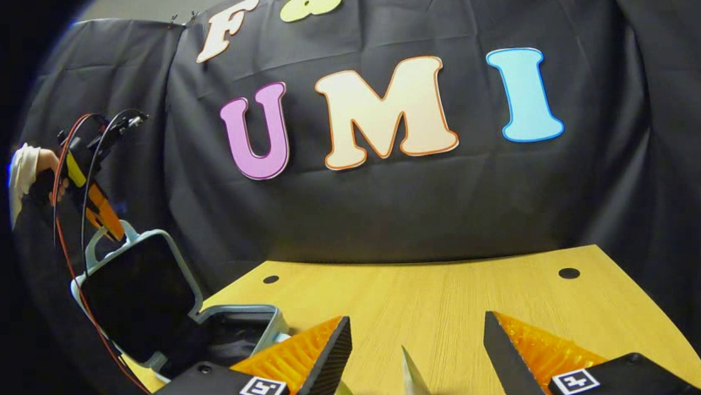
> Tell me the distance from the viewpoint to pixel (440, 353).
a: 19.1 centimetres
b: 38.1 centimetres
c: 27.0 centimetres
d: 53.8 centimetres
b
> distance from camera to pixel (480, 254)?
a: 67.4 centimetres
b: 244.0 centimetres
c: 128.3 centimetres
a
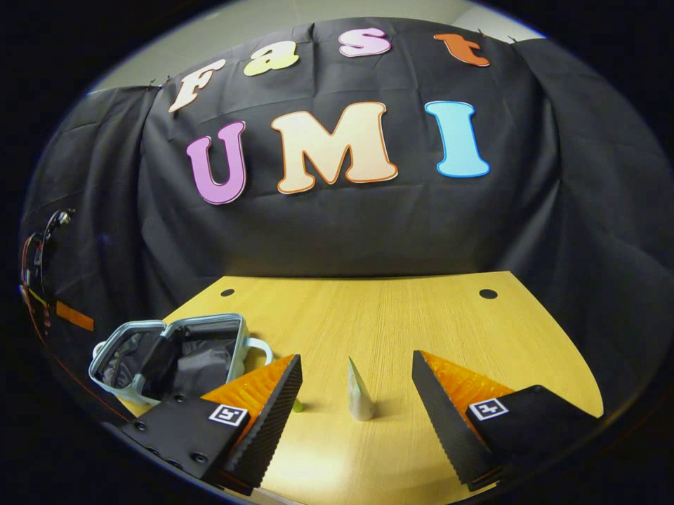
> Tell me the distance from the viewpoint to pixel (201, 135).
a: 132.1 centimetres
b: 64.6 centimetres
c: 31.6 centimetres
b
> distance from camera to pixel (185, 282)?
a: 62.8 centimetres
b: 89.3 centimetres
b
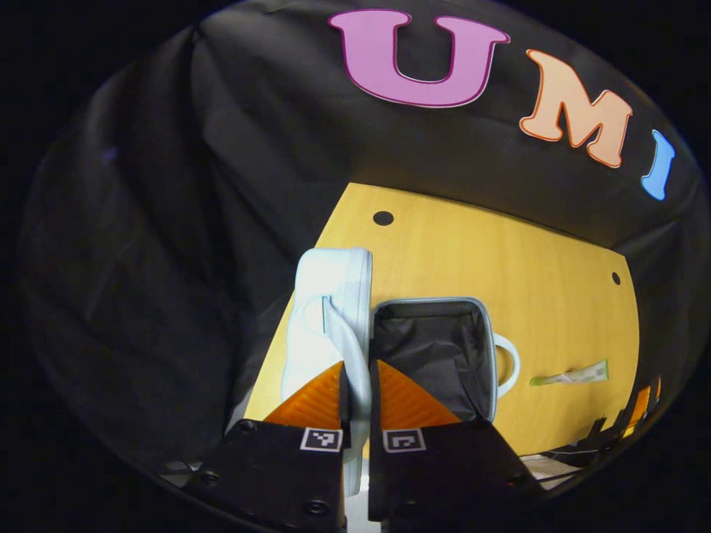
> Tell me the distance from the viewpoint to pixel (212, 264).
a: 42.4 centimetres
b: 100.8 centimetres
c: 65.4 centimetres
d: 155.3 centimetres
c
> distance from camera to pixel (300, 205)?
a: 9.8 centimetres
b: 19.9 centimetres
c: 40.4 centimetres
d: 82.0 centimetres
d
